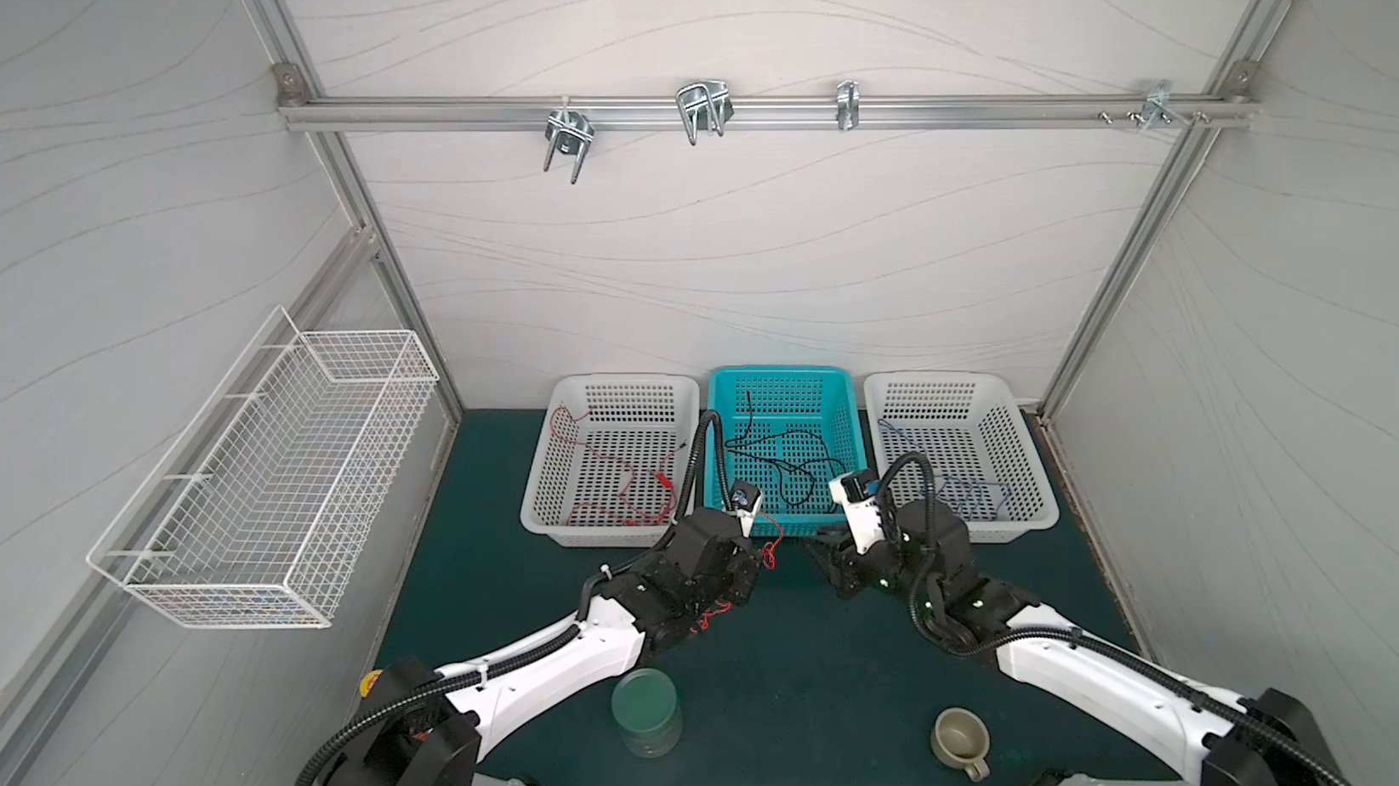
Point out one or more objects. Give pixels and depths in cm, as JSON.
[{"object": "red cable in basket", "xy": [666, 482], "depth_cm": 111.8}, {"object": "blue cable", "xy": [1001, 511], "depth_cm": 107.5}, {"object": "green cylindrical container", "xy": [645, 711], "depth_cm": 75.8}, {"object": "beige ceramic mug", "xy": [961, 736], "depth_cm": 84.2}]
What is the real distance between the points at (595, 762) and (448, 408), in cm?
76.3
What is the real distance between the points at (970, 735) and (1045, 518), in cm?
34.4
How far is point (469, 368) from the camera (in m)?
1.20
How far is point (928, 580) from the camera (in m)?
0.63
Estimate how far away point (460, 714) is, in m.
0.44
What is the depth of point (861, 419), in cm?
109.4
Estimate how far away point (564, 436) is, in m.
1.13
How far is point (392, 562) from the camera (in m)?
1.04
